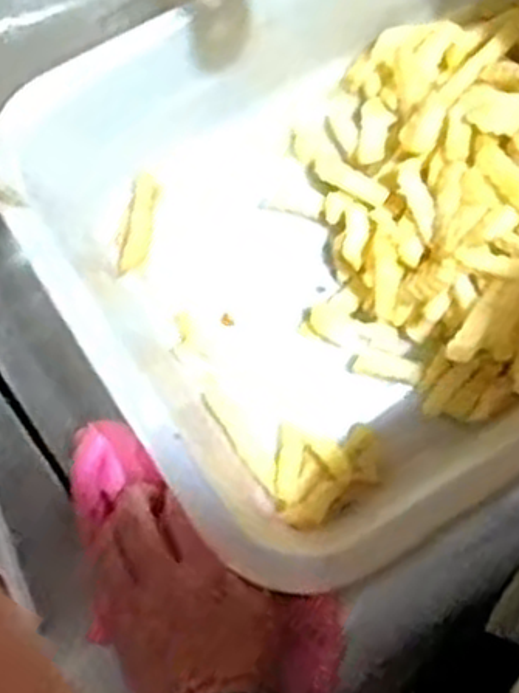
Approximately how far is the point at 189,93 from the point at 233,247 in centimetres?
9.0

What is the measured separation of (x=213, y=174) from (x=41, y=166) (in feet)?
0.336

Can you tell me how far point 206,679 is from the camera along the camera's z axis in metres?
0.551

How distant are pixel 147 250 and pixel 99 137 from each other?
0.068m

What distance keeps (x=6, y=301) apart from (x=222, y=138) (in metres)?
0.156

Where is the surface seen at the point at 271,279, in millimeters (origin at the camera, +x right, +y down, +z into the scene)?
(7, -38, 611)

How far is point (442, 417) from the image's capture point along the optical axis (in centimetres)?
58.5

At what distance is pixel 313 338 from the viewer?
0.599 meters

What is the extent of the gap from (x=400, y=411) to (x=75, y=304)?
0.614 feet

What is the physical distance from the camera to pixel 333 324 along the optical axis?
1.970ft

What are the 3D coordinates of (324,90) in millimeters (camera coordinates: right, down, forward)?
(39, -154, 638)

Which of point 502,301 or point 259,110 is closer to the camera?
point 502,301

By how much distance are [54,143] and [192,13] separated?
102mm

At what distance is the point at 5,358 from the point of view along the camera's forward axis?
1.990ft

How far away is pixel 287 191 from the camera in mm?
624

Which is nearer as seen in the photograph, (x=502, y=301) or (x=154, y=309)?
(x=502, y=301)

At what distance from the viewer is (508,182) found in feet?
1.822

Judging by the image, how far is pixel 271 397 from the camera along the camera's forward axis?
0.590 metres

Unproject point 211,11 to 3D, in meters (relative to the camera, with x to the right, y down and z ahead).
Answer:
(-0.025, -0.178, 0.566)

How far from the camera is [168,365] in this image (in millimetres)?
589
